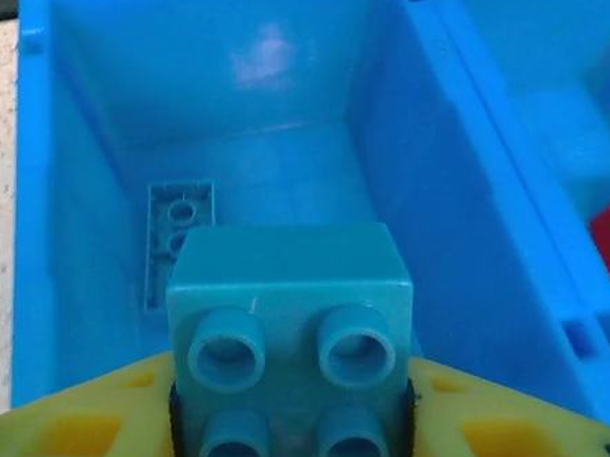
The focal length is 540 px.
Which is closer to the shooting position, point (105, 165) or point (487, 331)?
point (487, 331)

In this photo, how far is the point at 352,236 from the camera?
0.08 meters

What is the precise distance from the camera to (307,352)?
0.232 ft

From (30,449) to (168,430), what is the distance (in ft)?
0.05

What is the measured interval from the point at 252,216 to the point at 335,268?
8.16 inches

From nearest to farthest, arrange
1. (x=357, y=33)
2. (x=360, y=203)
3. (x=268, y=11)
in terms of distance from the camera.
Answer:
(x=268, y=11) < (x=357, y=33) < (x=360, y=203)

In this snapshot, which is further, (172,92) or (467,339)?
(172,92)

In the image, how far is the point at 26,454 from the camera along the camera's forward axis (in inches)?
2.46

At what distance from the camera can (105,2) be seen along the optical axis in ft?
0.64

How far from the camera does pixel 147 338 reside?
242 millimetres

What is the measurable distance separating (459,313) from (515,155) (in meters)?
0.07

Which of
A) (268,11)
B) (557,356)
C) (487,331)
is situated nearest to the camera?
(557,356)

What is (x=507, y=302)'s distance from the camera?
170 mm

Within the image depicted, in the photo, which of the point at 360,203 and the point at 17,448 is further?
the point at 360,203

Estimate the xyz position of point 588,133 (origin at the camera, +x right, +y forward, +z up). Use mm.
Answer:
(165, 311, 55)

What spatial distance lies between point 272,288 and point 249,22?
183mm

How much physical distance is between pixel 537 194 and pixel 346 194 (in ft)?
0.42

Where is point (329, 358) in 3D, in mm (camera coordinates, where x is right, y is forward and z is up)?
(3, 69, -16)

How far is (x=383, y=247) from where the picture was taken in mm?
77

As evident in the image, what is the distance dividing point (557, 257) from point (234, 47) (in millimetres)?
156

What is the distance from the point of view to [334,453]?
7.4 cm

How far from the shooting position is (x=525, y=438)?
0.07 meters

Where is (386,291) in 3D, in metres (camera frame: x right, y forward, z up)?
(0.010, 0.069, -0.008)
